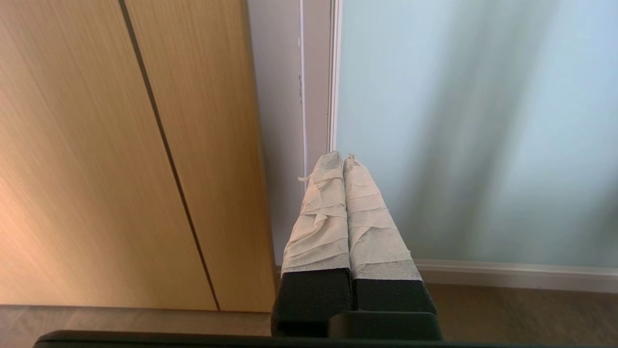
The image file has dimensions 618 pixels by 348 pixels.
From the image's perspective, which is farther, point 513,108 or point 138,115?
point 513,108

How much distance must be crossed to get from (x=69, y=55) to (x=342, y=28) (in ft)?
1.429

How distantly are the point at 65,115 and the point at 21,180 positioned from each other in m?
0.214

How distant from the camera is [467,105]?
62.8cm

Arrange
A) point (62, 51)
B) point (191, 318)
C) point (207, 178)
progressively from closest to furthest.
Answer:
point (62, 51)
point (207, 178)
point (191, 318)

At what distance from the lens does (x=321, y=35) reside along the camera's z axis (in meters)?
0.548

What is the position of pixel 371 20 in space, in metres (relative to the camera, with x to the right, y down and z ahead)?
(0.112, -0.280, 0.551)

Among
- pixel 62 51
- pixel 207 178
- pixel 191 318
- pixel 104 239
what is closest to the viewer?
pixel 62 51

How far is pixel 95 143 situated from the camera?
21.64 inches

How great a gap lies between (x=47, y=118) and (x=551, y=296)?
50.73 inches

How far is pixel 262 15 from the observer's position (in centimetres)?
52.0

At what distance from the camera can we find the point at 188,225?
26.10 inches

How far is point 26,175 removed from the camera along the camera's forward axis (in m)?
0.605

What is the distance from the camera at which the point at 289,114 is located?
630mm

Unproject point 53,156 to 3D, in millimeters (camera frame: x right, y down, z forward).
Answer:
(-470, -42, 575)

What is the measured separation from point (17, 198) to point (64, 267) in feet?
0.744

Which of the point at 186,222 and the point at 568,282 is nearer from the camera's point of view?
the point at 186,222

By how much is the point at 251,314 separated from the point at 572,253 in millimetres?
909

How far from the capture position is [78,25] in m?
0.435

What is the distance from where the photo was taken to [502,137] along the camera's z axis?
2.186 ft

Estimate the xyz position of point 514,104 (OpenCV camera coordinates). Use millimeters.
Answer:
(412, -150, 620)

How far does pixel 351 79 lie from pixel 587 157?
55.3 centimetres

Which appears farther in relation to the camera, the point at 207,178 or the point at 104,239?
the point at 104,239
